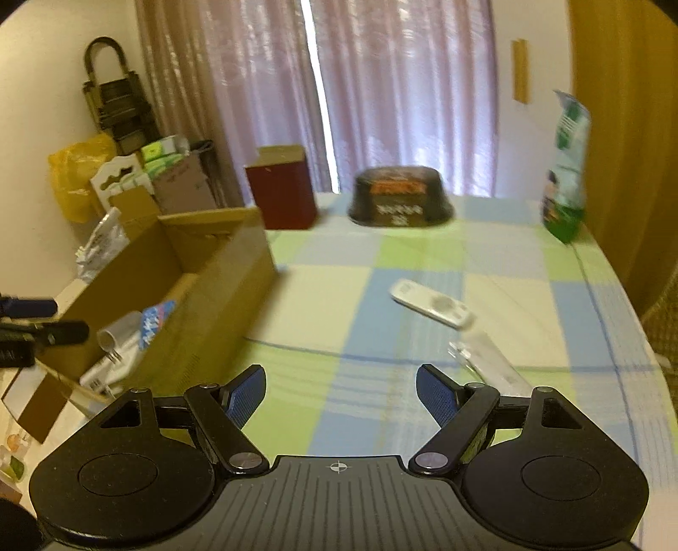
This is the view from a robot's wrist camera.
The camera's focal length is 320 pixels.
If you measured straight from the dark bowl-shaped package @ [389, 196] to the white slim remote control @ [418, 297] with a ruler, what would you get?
23.0 cm

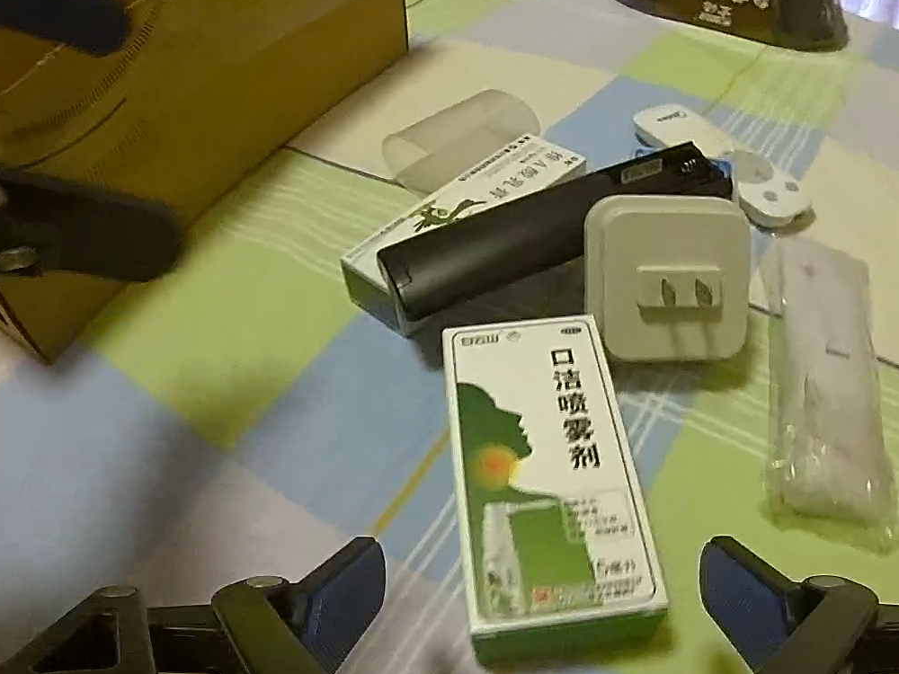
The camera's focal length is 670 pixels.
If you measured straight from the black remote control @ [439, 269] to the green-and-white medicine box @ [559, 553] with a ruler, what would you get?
12.3 cm

